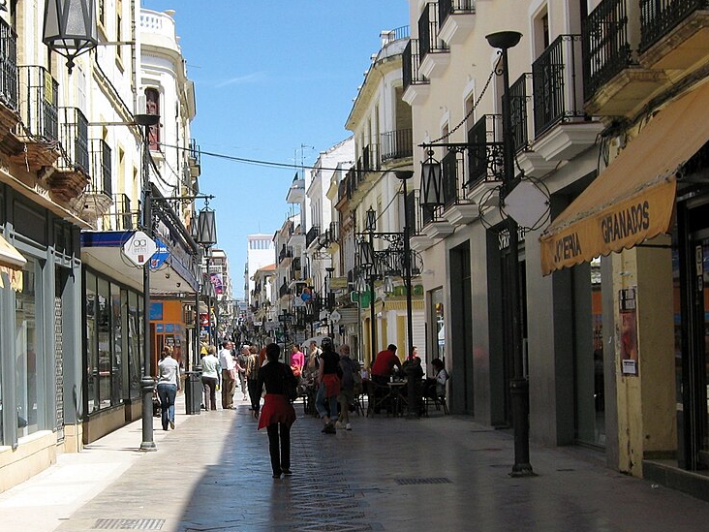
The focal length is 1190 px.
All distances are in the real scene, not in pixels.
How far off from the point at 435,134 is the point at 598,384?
12881 mm

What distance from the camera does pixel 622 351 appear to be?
14.5 metres

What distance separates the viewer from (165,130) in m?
46.3

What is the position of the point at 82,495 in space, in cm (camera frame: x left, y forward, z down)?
(314, 1368, 265)

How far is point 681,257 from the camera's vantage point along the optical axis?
1268 centimetres

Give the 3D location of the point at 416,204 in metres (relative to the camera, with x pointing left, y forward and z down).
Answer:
(-1.73, 33.20, -1.69)

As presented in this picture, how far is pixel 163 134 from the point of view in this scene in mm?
45878

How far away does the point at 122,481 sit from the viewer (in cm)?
1511

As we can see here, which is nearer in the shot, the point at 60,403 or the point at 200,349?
the point at 60,403

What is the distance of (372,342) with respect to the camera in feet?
129

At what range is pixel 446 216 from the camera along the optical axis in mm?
24812

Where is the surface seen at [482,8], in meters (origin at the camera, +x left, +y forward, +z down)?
(-2.43, 22.75, -4.88)

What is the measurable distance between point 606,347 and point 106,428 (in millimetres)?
12199

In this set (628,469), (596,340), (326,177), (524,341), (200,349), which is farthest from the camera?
(326,177)

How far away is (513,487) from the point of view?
13.5m

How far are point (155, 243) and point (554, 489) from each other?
30.8ft

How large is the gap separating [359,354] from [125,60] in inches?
1018

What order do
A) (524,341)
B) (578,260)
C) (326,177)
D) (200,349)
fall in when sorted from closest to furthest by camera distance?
(578,260)
(524,341)
(200,349)
(326,177)

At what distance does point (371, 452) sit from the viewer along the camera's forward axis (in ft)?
62.1

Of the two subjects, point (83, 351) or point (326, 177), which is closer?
point (83, 351)

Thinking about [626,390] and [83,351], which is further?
[83,351]

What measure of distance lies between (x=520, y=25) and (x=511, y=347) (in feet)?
19.4

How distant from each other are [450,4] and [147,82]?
2331cm
